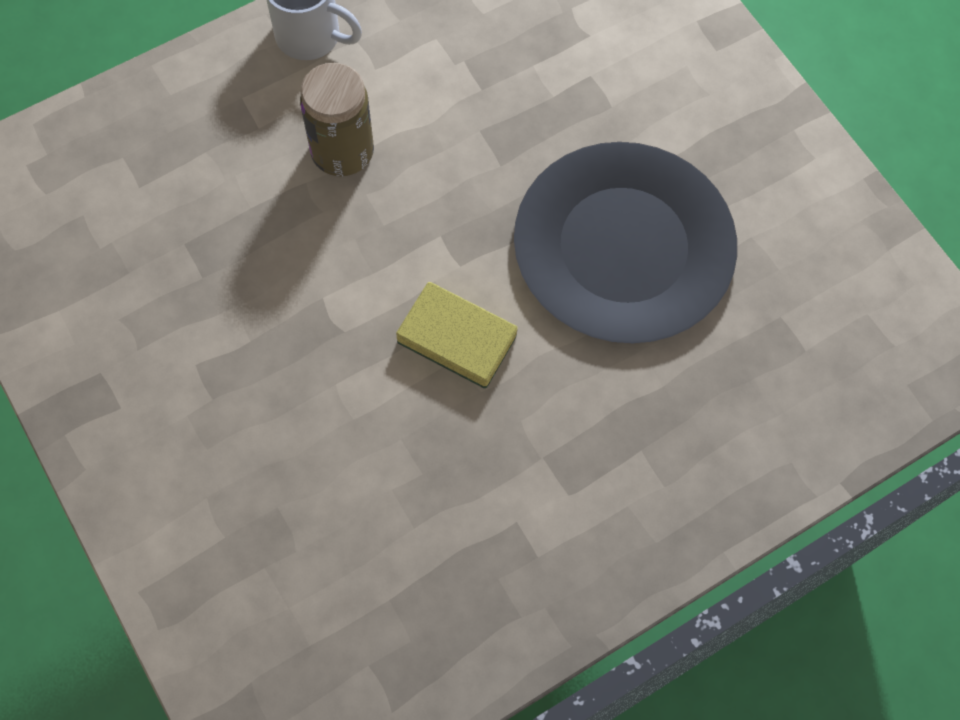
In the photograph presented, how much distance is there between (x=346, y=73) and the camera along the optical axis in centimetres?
123.1

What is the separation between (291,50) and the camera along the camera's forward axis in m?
1.36

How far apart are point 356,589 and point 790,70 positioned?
29.16 inches

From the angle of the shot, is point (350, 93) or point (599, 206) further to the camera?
point (599, 206)

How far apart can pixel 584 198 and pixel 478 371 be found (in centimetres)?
23.4

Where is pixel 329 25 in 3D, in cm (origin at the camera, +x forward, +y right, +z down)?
(134.3, -16.3, -36.1)

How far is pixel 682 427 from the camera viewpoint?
1231mm

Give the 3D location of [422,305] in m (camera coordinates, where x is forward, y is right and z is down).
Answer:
(1.246, -0.058, -0.055)

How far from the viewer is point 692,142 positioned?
1348 mm

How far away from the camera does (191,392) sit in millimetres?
1234

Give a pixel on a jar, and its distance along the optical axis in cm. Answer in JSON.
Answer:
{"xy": [337, 119], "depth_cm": 122.0}

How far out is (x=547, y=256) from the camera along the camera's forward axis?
1.28 metres

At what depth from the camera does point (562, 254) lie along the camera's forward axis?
1.29 meters

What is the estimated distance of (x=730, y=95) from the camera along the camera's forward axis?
4.496ft

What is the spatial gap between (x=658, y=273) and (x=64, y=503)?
632 millimetres

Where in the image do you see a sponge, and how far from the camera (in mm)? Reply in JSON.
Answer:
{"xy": [456, 334], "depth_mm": 1236}

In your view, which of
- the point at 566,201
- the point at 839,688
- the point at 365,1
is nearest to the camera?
the point at 566,201

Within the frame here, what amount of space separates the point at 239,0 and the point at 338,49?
1.05 metres

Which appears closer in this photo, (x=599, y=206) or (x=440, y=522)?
(x=440, y=522)
